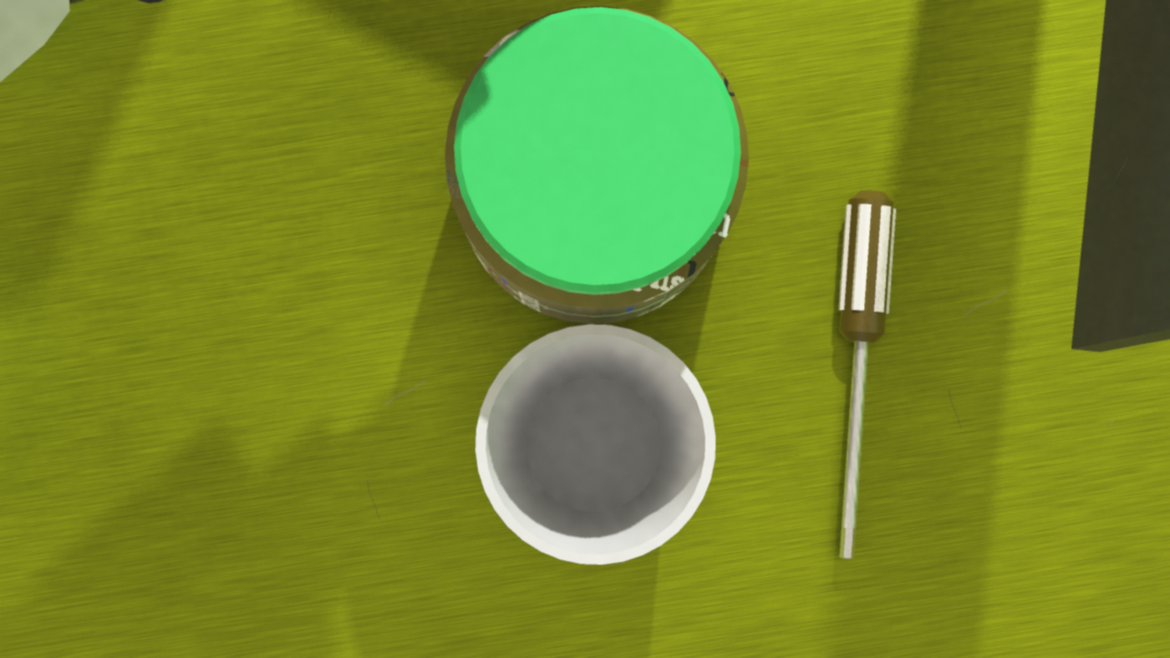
<question>Where along the depth axis is the point at (546, 394), counting from the camera? A rough figure will do. Write numbers in words.</question>
<answer>Eight hundred thirty-five millimetres.</answer>
<question>What's the distance to the screwdriver at pixel (862, 321) from the camera position? A rough figure will do. Write numbers in words.</question>
<answer>Eight hundred twenty-eight millimetres.</answer>
<question>What distance is there between the cup at pixel (595, 444) and the screwdriver at pixel (862, 321)? A rough figure will do. Write numbers in words.</question>
<answer>Ninety-seven millimetres.</answer>
<question>I'd like to know which is nearer the camera: the cup at pixel (595, 444) or the jar at pixel (596, 163).</question>
<answer>The jar.</answer>
